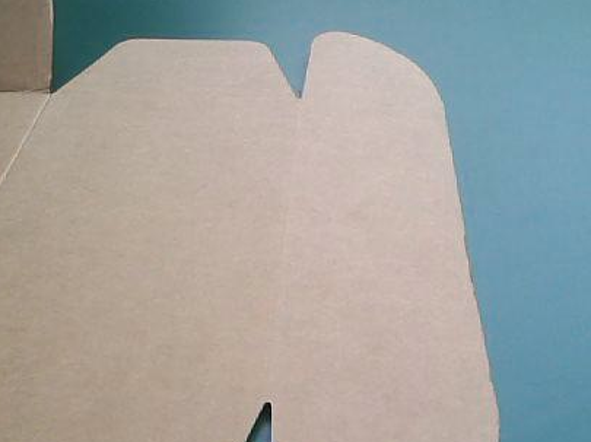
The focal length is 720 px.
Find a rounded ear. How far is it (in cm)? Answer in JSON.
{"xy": [391, 286], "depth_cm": 35.4}
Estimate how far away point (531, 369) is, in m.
0.333
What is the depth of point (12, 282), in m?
0.355
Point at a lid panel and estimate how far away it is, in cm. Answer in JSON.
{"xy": [140, 286], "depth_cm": 35.3}
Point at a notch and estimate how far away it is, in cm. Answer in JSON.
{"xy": [264, 416], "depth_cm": 30.7}
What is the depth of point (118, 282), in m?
0.355
